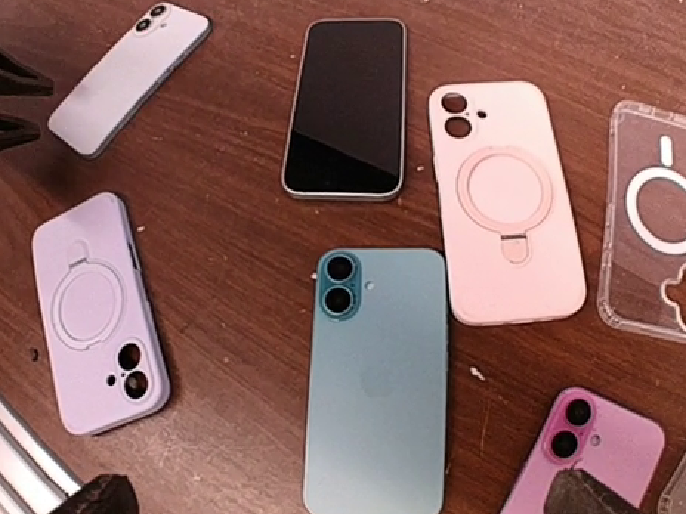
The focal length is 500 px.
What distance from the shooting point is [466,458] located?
23.8 centimetres

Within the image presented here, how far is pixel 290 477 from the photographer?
24.6 centimetres

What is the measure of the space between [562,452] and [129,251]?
0.893 feet

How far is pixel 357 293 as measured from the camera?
268 mm

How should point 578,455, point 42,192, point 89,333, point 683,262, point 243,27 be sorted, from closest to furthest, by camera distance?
point 578,455 → point 683,262 → point 89,333 → point 42,192 → point 243,27

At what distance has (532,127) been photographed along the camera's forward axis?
0.932 ft

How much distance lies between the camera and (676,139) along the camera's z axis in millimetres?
273

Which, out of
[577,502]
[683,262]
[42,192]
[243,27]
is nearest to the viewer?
[577,502]

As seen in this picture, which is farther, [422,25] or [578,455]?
[422,25]

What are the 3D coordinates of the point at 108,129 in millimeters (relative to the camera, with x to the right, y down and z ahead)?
(-173, -94, 335)

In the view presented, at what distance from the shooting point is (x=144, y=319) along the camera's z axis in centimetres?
27.4

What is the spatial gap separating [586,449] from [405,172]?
188 mm

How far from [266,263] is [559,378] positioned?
17.6 cm

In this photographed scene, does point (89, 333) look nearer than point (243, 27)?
Yes

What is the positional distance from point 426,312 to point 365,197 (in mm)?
75

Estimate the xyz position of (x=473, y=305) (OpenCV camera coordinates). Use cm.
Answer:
(6.8, 2.5, 25.6)

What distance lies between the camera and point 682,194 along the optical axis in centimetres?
26.0

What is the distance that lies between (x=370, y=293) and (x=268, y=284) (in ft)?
0.195

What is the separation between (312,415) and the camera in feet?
0.820

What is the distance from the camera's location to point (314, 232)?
11.47 inches

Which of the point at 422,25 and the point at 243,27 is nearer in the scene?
the point at 422,25

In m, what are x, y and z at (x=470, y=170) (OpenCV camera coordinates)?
(0.073, -0.049, 0.279)

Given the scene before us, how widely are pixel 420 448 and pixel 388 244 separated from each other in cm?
11.3
